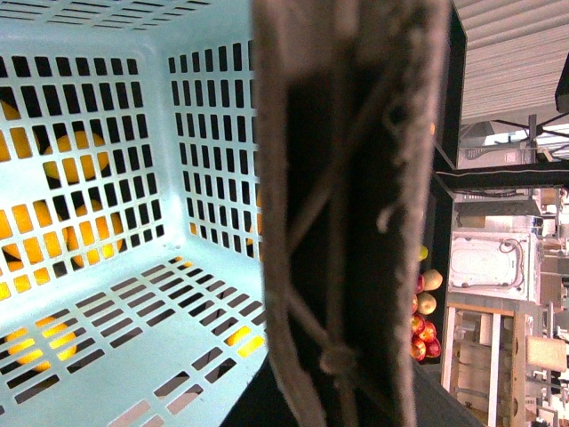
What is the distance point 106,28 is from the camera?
255mm

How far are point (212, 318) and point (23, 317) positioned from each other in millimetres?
147

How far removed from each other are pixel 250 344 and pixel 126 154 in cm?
18.7

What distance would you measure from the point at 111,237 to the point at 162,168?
7.8 cm

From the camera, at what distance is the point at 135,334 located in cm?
37.0

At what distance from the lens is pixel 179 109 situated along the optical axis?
0.31m

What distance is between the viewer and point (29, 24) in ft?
0.73

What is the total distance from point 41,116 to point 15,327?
0.541 feet

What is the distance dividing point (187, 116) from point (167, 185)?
7.0 cm

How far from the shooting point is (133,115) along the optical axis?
301mm

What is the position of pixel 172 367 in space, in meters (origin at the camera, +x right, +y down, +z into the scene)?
(-0.077, 0.103, 0.244)

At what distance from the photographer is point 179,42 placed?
27.7 centimetres

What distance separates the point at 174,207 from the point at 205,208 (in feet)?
0.13

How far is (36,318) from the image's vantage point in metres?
0.28

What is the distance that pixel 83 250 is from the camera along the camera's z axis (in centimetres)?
29.8

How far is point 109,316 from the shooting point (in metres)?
0.32

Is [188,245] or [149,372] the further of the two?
[188,245]

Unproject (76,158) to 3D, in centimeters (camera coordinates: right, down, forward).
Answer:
(-16.3, -4.7, 27.7)

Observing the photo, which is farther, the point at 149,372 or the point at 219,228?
the point at 219,228

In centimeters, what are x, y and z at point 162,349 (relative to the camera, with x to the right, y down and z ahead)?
(-8.9, 9.6, 25.9)

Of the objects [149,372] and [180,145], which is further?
[180,145]
